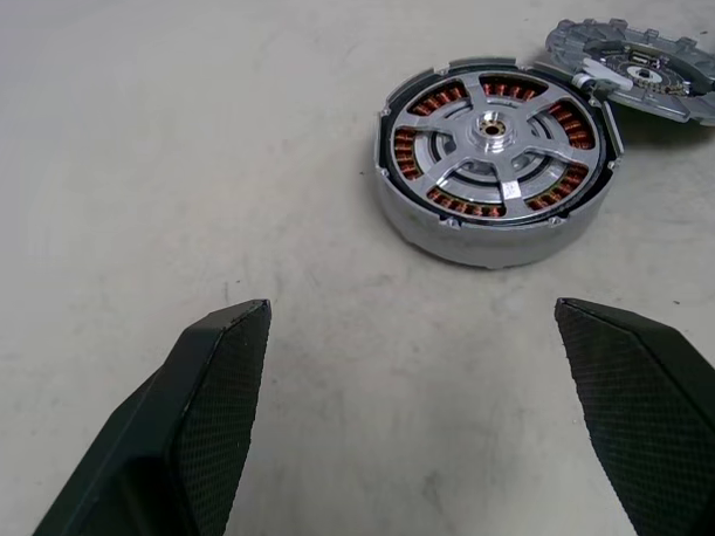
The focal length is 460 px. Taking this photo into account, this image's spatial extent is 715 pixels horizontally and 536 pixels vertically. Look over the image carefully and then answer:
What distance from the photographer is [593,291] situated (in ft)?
0.518

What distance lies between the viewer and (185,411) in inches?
2.40

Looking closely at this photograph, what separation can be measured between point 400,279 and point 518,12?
0.536 ft

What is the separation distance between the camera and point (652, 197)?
17.6 cm

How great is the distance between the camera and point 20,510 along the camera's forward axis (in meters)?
0.138

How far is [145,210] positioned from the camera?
0.197 meters

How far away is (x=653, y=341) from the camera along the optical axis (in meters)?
0.071

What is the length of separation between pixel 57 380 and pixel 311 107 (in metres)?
0.154

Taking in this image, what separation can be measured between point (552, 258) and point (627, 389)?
0.098m

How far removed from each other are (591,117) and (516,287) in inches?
2.67

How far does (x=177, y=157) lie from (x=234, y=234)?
0.056m

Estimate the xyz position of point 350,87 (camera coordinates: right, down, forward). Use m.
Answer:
(-0.003, -0.087, 0.222)

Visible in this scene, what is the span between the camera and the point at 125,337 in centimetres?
16.7

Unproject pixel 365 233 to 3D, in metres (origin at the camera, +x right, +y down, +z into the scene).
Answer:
(0.003, -0.013, 0.181)

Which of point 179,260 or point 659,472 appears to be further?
point 179,260

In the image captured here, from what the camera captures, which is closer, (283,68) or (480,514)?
(480,514)

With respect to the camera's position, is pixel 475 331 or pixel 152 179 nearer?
pixel 475 331

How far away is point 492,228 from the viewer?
0.483 feet

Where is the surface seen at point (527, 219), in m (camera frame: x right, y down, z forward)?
(0.055, -0.016, 0.150)

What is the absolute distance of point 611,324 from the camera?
8.0cm

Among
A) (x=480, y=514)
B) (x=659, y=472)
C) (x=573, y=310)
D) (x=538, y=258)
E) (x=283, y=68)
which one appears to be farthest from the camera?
(x=283, y=68)

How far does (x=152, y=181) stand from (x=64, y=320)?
0.226ft

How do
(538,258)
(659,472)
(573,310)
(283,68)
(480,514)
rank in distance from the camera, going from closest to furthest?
(659,472) → (573,310) → (480,514) → (538,258) → (283,68)
